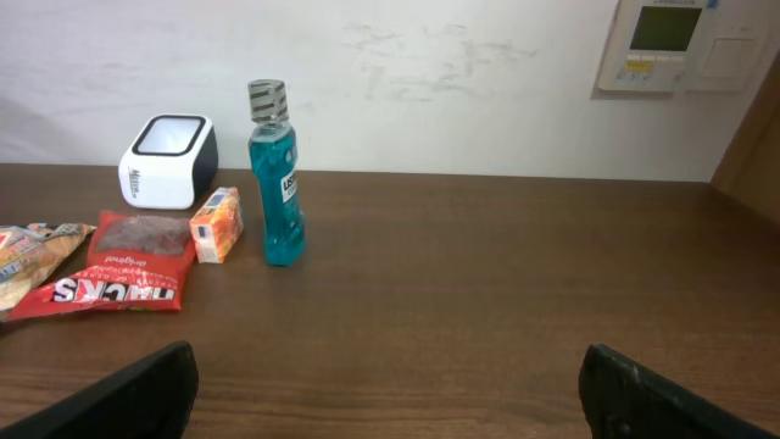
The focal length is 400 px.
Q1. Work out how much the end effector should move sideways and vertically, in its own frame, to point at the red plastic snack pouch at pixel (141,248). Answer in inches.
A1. 8.9 inches to the left, then 4.0 inches down

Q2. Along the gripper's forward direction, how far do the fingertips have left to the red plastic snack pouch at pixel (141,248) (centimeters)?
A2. 24.2 centimeters

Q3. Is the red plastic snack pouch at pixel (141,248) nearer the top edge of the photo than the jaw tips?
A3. yes

